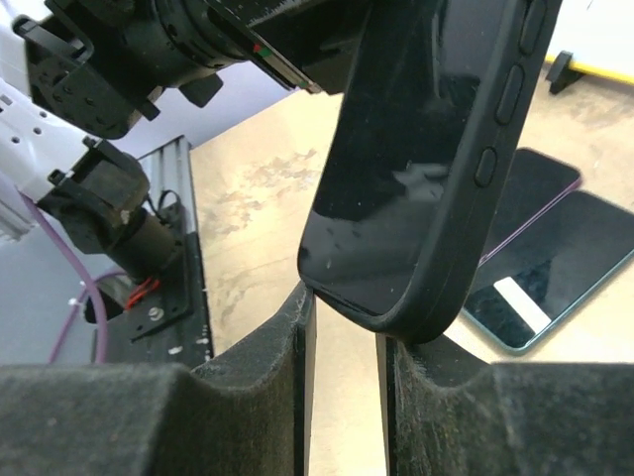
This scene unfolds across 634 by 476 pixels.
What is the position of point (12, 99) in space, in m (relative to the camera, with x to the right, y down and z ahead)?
(-0.247, -0.112, 0.370)

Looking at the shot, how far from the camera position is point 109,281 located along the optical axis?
0.51 m

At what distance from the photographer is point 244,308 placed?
16.36 inches

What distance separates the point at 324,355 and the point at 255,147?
36.2 cm

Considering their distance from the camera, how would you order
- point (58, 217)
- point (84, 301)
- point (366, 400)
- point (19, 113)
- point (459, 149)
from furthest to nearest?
point (84, 301), point (58, 217), point (19, 113), point (366, 400), point (459, 149)

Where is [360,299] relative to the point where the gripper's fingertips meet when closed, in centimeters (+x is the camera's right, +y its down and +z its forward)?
(0.0, -0.3, -4.6)

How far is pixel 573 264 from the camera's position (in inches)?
11.59

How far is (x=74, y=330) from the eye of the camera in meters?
0.49

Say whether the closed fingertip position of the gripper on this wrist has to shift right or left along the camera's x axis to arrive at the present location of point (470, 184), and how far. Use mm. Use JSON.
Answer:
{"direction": "right", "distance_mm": 21}

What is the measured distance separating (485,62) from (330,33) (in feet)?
0.32

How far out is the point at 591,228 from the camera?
307mm

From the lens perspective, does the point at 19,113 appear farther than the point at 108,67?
Yes

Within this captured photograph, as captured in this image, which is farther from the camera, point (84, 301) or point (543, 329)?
point (84, 301)

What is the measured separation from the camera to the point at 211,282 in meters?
0.46

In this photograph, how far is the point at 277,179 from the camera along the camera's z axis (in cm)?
53.6

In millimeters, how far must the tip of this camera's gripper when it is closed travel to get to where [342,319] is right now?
216

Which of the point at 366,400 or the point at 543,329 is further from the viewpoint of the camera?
the point at 366,400

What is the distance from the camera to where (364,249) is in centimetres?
10.8

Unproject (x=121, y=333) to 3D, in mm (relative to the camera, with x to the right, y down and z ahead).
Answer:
(-198, 98, 452)

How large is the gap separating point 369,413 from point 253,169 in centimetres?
37.3

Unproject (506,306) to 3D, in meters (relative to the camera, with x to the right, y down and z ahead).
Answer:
(0.135, 0.049, 0.295)

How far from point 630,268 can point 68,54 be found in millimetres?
385

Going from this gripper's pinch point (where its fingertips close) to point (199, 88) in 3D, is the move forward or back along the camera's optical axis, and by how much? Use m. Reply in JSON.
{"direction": "forward", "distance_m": 0.132}

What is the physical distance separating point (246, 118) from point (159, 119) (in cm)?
13.3

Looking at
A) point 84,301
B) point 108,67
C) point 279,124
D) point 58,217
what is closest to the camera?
point 108,67

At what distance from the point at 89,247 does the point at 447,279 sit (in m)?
0.42

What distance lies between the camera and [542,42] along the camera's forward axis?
0.277 ft
